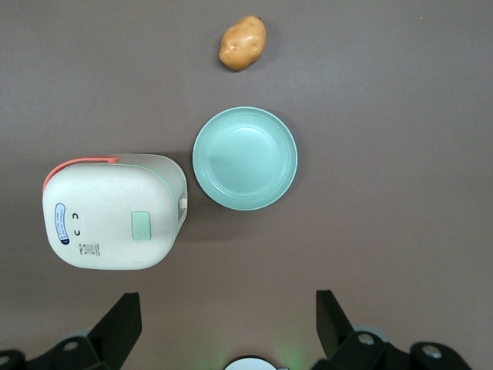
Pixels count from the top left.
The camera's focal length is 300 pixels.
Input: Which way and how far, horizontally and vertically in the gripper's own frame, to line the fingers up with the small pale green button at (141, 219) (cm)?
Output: left: 14.7cm, down: 3.0cm
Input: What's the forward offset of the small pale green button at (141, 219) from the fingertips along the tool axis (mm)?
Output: 267mm
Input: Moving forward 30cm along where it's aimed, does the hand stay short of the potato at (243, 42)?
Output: yes
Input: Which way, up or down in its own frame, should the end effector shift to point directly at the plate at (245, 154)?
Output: up
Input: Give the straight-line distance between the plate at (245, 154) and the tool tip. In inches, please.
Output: 17.5in
